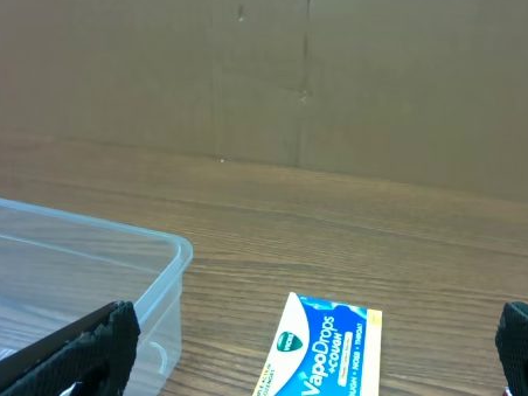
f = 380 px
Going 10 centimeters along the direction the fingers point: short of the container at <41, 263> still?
yes
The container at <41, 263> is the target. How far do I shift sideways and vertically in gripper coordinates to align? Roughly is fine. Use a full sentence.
It's 23 centimeters to the left and 12 centimeters down in the gripper's frame.
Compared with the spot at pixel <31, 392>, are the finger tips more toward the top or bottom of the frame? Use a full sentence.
The finger tips are closer to the top edge than the spot at pixel <31, 392>.
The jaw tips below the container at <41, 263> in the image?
Yes.
